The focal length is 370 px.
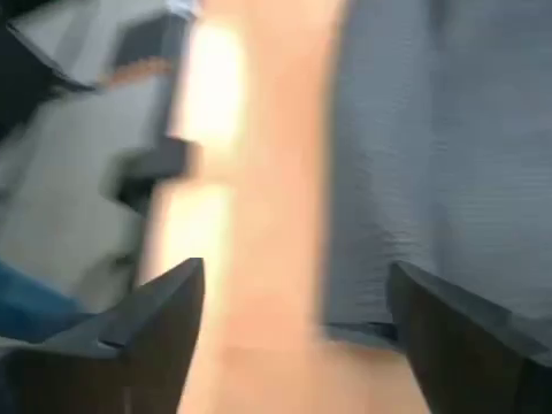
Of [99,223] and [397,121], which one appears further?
[99,223]

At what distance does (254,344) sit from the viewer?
16.2 cm

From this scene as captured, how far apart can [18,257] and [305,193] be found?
1.702 meters

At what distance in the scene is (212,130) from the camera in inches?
9.27

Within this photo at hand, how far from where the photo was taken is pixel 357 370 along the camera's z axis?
14.3 centimetres

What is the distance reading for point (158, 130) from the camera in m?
0.255

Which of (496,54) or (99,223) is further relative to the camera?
(99,223)

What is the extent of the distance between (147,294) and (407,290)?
2.46 inches

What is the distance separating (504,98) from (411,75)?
43 mm

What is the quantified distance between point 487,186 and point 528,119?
1.49 inches

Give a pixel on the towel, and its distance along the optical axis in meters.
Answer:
(493, 151), 0.164 meters

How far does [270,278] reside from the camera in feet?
0.571

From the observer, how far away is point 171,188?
0.225 metres

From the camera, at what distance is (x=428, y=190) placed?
0.162 meters

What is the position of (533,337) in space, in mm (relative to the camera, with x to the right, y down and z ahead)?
(44, 22, 65)

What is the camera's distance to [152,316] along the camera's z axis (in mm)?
67

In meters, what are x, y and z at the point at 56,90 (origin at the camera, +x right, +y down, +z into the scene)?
(-1.168, -0.621, 1.935)

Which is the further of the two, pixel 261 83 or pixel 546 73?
pixel 261 83
